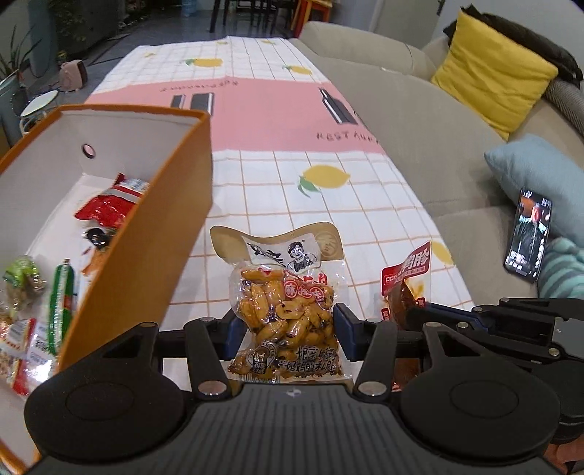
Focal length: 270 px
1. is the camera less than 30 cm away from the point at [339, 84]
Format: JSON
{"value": false}
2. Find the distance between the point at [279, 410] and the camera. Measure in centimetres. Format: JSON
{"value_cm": 5.3}
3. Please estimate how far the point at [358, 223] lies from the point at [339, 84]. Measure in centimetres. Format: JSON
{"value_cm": 46.7}
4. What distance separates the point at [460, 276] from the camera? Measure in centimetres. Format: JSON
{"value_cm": 30.0}
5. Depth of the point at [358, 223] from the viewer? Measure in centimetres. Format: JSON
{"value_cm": 31.9}
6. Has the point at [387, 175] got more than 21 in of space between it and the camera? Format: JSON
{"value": false}
